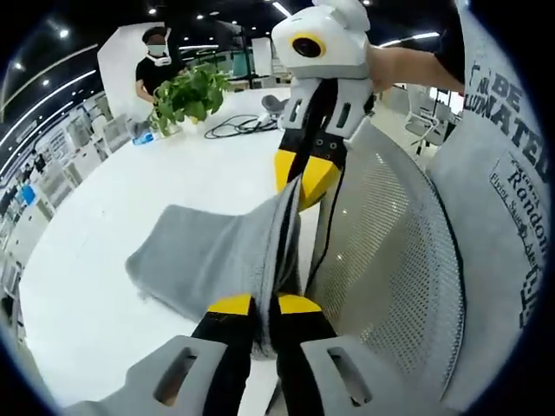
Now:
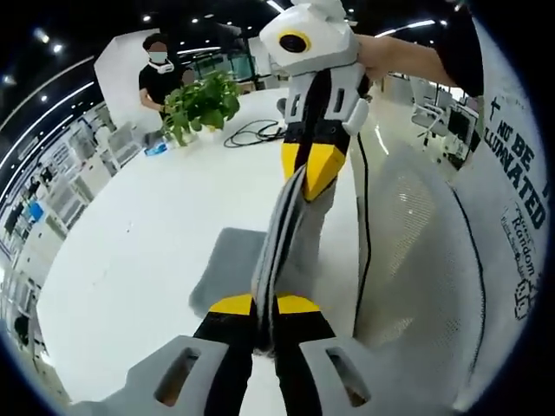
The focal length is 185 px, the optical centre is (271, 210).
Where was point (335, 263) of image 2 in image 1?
hidden
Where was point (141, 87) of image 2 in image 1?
[138, 79]
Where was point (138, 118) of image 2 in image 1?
[134, 110]
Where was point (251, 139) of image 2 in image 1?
[230, 131]
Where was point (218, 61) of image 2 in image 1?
[221, 59]
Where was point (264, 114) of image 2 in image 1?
[249, 110]
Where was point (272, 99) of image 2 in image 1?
[262, 97]
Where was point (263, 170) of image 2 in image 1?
[233, 159]
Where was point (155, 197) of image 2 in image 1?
[133, 181]
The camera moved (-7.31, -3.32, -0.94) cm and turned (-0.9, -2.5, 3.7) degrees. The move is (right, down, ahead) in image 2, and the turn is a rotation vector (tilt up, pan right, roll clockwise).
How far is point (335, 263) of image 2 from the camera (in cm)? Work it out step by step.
In image 1: hidden, so can't triangulate
Depth ≈ 29.9 cm
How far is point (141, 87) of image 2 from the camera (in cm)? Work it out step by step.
In image 1: (138, 79)
Lens distortion: too large to triangulate
Depth ≈ 98.8 cm
